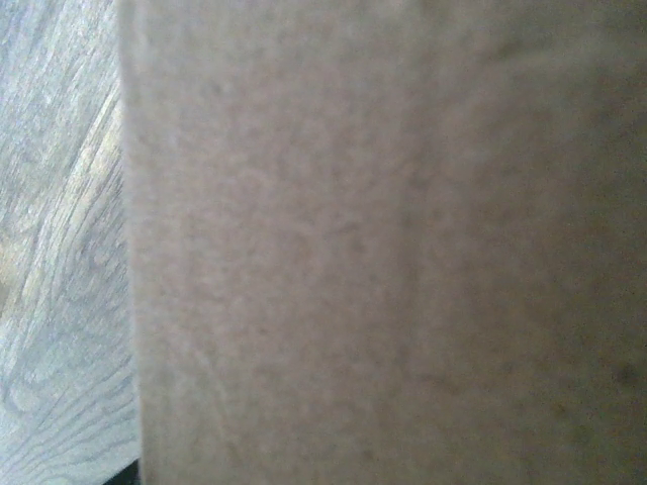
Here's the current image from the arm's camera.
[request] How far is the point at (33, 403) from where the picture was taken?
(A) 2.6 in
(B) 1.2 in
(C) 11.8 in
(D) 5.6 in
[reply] (C) 11.8 in
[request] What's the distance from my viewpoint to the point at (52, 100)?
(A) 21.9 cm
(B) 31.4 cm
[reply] (A) 21.9 cm
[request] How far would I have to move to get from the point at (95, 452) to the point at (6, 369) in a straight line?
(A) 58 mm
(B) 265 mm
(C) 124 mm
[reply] (C) 124 mm
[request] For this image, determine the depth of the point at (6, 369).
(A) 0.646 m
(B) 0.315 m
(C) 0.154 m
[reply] (B) 0.315 m
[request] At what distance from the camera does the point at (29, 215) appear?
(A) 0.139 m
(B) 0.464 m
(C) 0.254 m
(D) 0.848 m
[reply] (C) 0.254 m
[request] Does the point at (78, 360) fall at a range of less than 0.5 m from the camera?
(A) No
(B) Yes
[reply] (B) Yes
